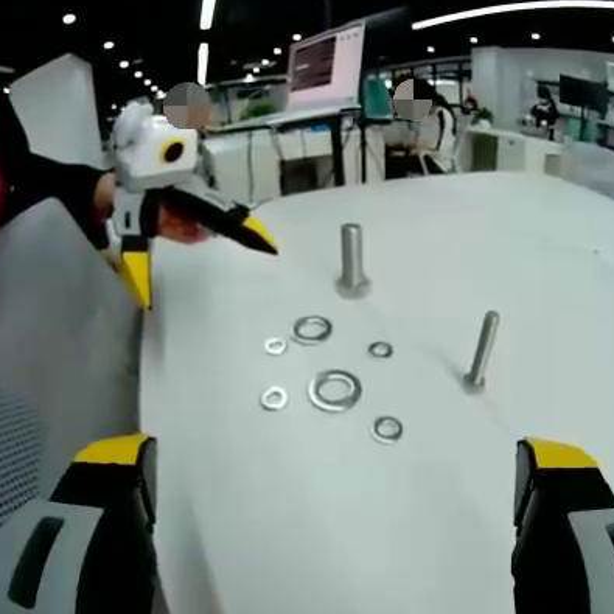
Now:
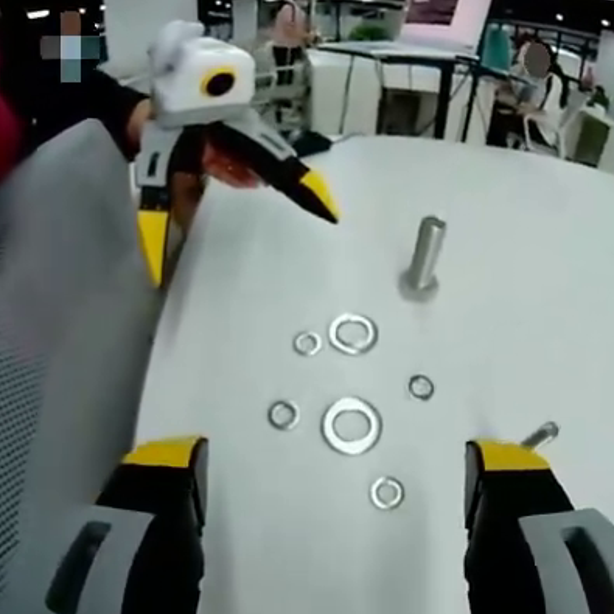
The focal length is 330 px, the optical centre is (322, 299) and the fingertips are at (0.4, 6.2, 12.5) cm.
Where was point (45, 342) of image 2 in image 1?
[36, 386]
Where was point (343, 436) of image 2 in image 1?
[329, 399]
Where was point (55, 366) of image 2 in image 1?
[49, 403]
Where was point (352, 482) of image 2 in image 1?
[350, 430]
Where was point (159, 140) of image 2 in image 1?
[128, 201]
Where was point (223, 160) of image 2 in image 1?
[174, 221]
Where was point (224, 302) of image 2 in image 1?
[197, 331]
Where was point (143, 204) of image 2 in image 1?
[125, 249]
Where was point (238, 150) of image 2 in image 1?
[188, 209]
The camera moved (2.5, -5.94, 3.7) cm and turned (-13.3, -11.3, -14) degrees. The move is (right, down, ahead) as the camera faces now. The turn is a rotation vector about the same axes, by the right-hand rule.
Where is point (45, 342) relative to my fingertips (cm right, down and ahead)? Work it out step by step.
Match in image 1: (36, 386)
Lens distortion: too large to triangulate
Depth ≈ 16.2 cm
Right of the camera ≈ -18.6 cm
Down from the camera ≈ 2.9 cm
From the fingertips = (right, down, depth) - fingertips = (-18.6, 2.9, 16.2) - (0.4, 6.2, 12.5) = (-19.0, -3.3, 3.7) cm
Is that point where the fingertips would close? no
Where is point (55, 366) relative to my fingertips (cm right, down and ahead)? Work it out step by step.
Match in image 1: (49, 403)
Lens distortion: too large to triangulate
Depth ≈ 16.7 cm
Right of the camera ≈ -18.3 cm
Down from the camera ≈ 4.5 cm
From the fingertips = (right, down, depth) - fingertips = (-18.3, 4.5, 16.7) - (0.4, 6.2, 12.5) = (-18.7, -1.7, 4.2) cm
Is that point where the fingertips would close? no
